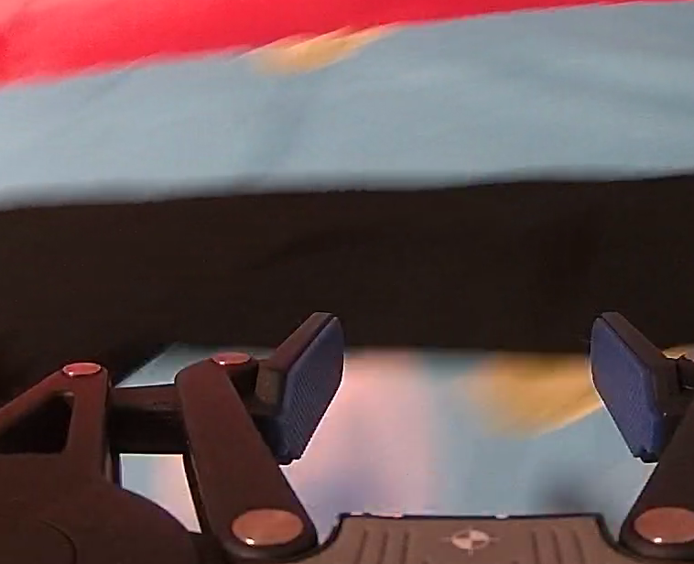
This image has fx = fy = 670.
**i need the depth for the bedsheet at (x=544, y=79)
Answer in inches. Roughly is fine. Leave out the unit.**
16

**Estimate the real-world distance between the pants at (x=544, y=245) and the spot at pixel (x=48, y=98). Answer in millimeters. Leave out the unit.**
529

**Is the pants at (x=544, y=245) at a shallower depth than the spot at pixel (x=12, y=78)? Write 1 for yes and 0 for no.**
1

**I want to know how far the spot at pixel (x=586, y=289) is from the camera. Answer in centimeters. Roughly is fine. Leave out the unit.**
26

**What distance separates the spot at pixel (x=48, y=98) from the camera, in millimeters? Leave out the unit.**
615

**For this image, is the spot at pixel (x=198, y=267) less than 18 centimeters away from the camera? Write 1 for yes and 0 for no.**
0

